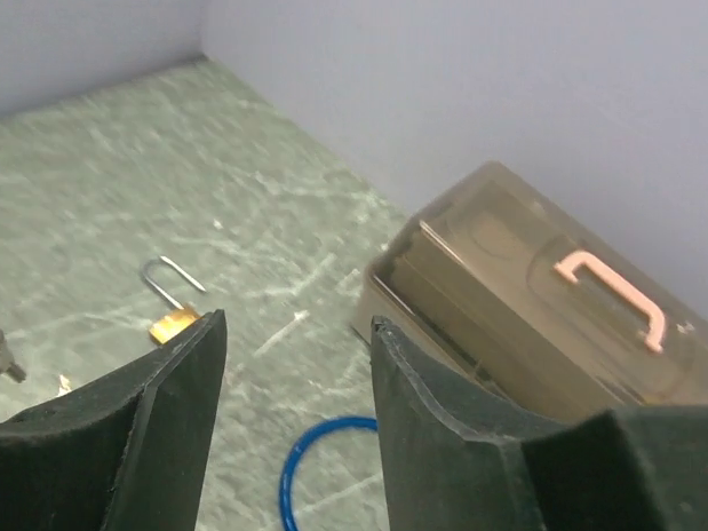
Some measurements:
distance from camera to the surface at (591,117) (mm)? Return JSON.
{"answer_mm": 598}

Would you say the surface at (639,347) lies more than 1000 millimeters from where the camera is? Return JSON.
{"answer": false}

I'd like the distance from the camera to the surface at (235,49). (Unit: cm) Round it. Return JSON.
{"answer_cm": 88}

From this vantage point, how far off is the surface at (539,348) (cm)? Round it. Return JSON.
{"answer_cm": 49}

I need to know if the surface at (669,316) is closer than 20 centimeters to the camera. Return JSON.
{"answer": false}

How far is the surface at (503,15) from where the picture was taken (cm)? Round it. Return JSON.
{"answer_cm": 60}

